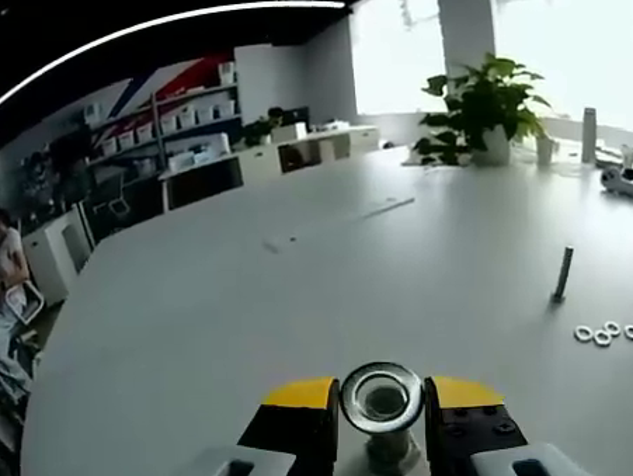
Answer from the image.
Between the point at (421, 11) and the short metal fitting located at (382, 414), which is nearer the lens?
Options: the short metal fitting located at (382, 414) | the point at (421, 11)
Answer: the short metal fitting located at (382, 414)
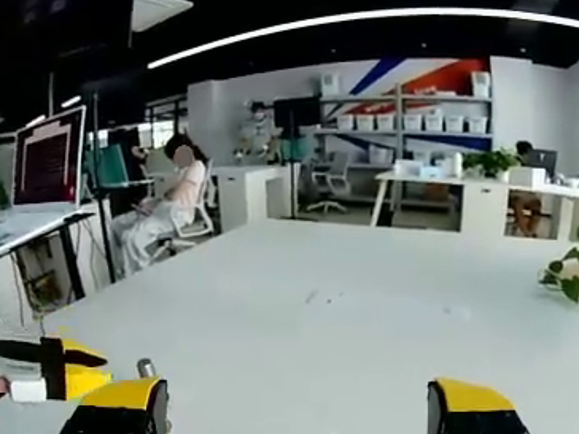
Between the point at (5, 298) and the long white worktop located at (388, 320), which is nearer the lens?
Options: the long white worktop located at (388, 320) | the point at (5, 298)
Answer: the long white worktop located at (388, 320)
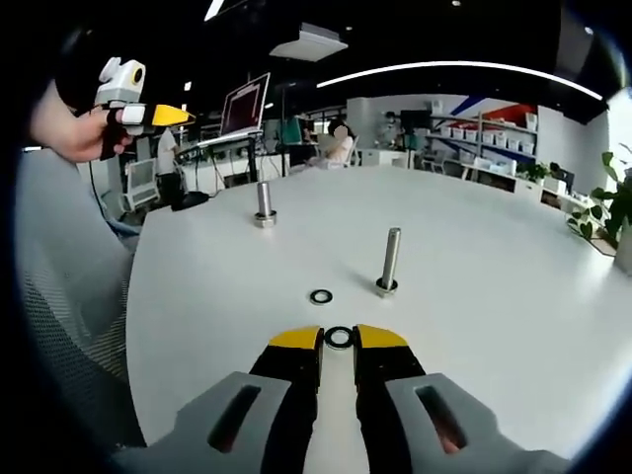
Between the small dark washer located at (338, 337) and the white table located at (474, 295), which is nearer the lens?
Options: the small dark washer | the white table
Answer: the small dark washer
